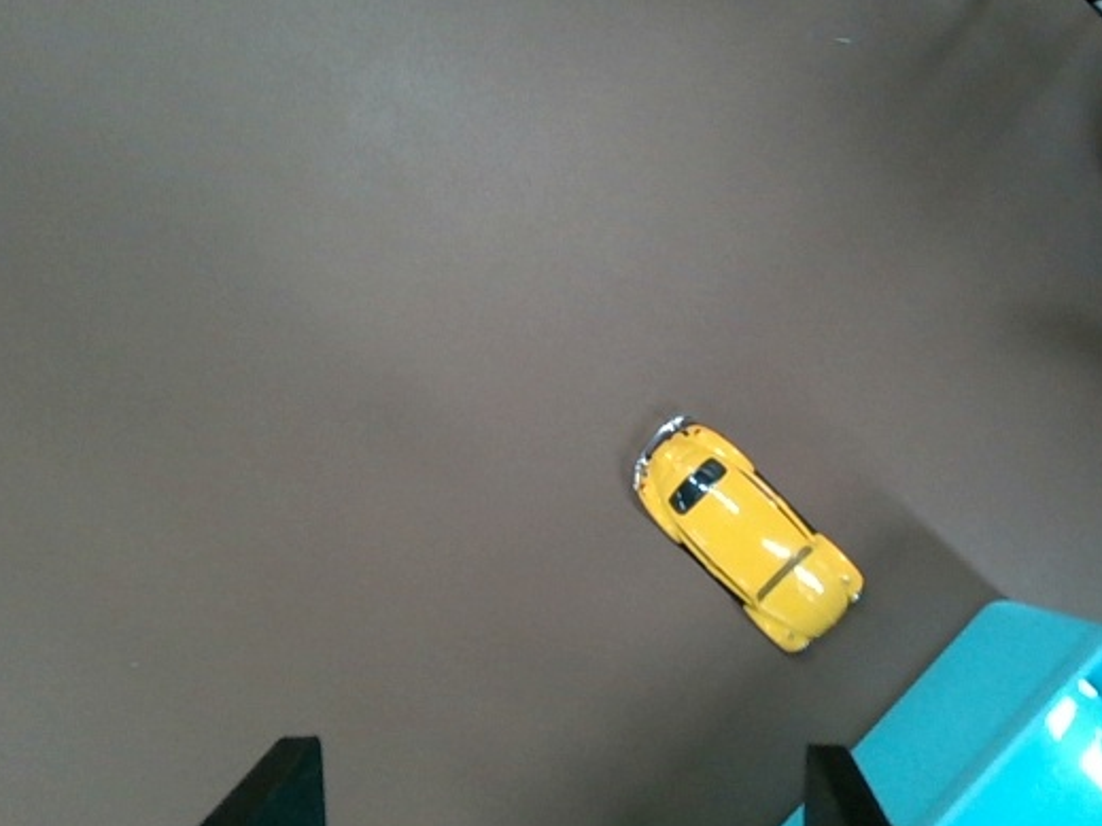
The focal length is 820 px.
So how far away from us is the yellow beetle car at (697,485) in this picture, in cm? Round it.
34
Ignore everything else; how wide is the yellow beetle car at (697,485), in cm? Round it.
4
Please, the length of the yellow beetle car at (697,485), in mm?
110
